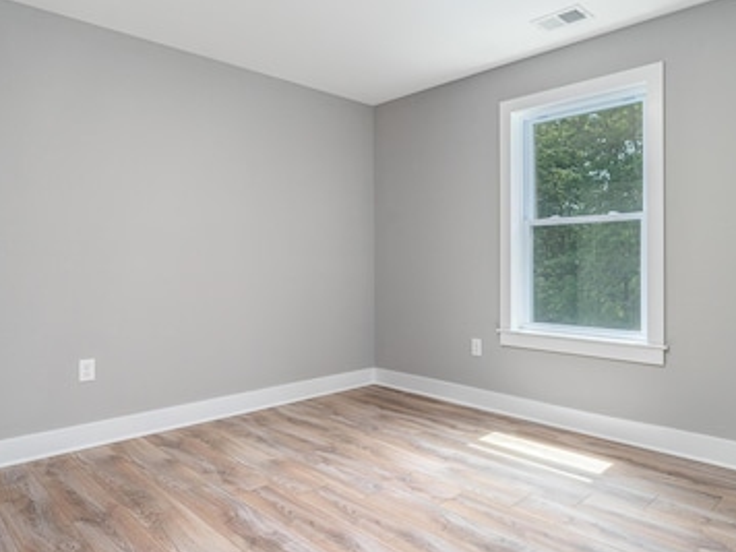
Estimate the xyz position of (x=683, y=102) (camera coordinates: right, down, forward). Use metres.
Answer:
(1.68, -0.92, 2.64)

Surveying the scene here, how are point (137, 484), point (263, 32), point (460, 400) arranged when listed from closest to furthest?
point (137, 484)
point (263, 32)
point (460, 400)

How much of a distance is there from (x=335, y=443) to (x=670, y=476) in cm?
177

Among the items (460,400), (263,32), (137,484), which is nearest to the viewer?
(137,484)

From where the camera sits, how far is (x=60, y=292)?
119 inches

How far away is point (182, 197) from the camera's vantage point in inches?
136

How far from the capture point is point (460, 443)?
2960mm

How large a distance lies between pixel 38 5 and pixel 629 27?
3.21 metres

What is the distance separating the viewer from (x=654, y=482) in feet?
7.65

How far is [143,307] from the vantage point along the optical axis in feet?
10.9

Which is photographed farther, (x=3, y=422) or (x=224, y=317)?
(x=224, y=317)

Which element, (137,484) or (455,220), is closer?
(137,484)

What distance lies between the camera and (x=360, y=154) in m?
4.44

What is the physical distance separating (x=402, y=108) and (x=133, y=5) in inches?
80.7

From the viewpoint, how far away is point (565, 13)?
2.75 metres

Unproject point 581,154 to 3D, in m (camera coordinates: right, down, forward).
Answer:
(1.38, -0.77, 3.22)

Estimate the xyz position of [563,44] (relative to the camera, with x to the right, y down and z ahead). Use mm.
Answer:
(1223, -1425, 3140)

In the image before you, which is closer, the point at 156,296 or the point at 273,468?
the point at 273,468

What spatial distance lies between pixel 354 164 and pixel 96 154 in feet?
6.32

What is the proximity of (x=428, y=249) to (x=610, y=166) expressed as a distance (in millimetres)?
1484

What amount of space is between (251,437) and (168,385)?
2.15 feet

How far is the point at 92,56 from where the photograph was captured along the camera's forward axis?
3132 mm

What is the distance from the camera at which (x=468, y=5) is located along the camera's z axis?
107 inches
